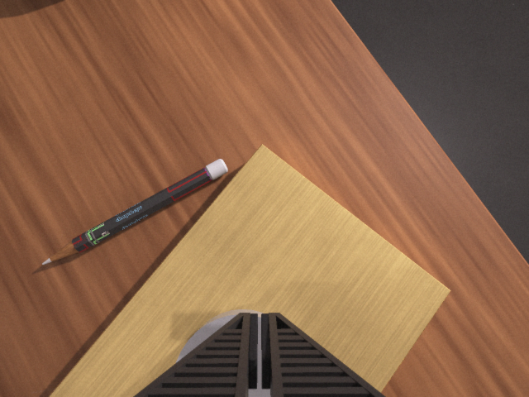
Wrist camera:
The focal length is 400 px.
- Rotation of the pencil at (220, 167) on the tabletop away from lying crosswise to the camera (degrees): 30
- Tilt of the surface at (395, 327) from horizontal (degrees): 0
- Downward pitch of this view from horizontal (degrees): 79
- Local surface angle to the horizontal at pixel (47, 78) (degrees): 0
